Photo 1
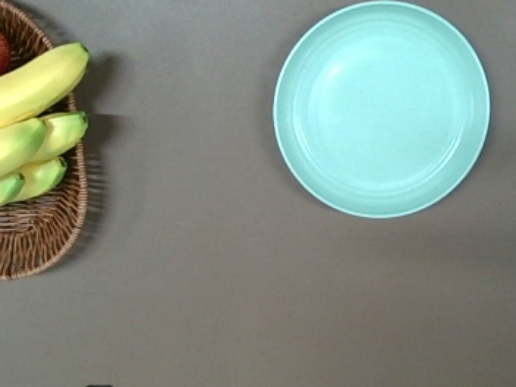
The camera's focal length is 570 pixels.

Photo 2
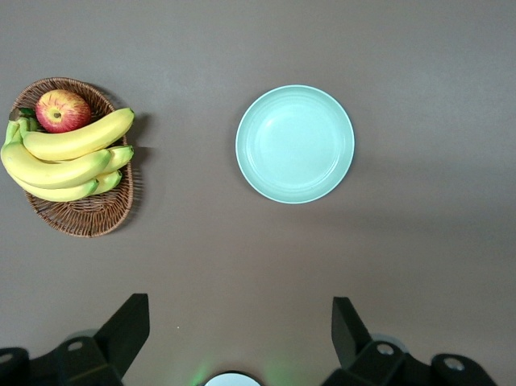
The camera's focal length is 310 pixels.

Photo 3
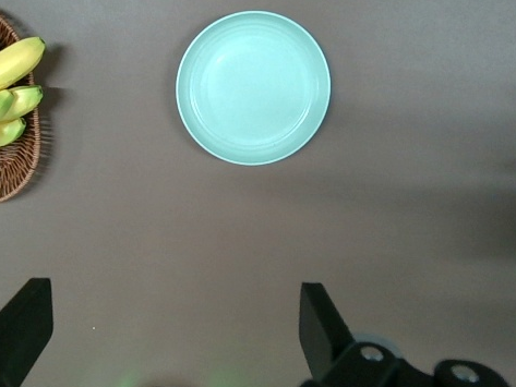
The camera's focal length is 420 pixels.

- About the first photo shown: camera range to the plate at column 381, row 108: 54.7 centimetres
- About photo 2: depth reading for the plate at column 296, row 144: 54.8 centimetres
